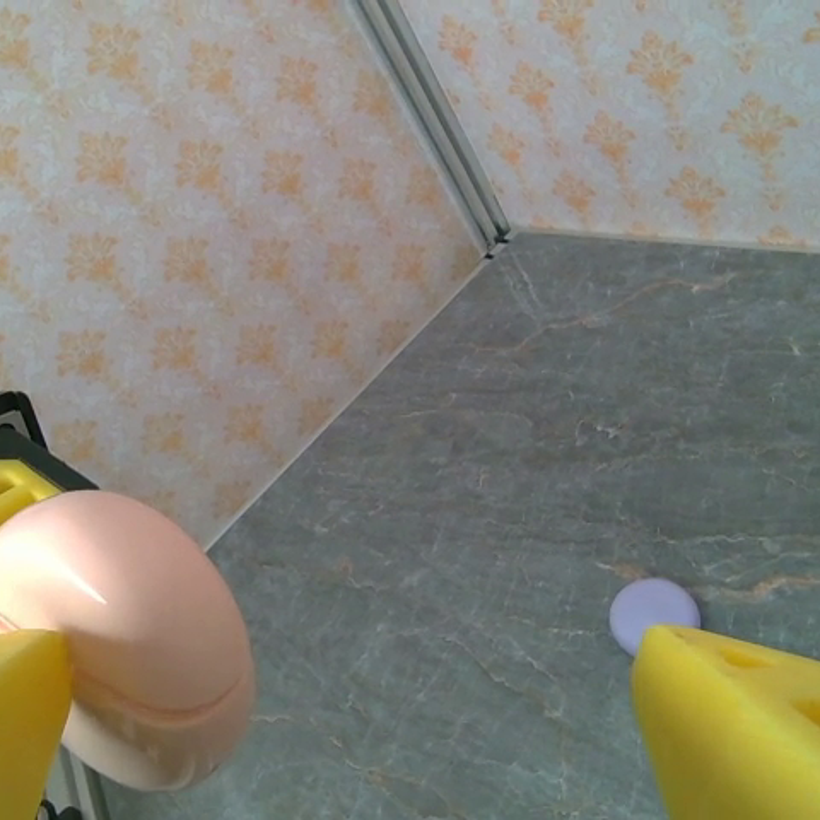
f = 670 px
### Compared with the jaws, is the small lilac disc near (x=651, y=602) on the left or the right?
right

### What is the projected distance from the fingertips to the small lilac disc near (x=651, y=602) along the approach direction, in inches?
about 9.1 inches

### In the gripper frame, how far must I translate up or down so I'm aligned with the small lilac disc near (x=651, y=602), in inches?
8.0 inches down

